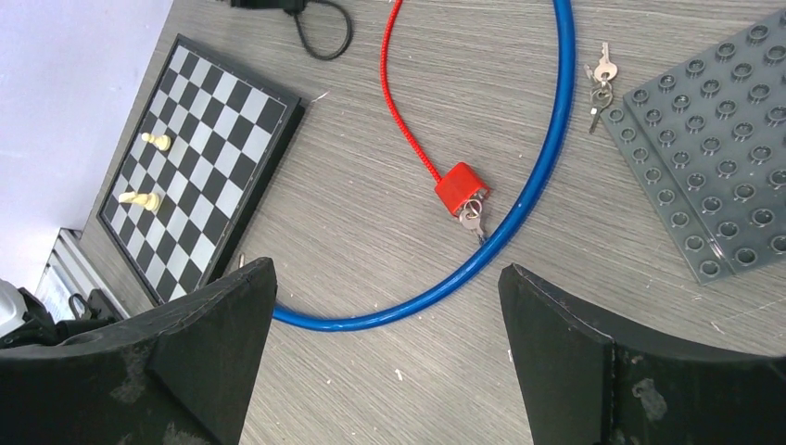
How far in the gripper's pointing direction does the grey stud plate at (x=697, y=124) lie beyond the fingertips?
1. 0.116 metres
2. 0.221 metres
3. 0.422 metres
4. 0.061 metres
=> 1
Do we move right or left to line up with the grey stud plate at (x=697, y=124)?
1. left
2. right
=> 2
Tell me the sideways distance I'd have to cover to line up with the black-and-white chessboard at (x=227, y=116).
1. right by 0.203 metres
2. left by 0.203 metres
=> 2
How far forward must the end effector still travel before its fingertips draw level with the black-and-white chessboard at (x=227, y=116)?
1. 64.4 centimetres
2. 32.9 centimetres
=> 2
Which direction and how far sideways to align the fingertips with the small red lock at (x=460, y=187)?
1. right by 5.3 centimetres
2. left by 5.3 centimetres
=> 1
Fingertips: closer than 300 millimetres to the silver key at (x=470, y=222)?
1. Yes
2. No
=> 1
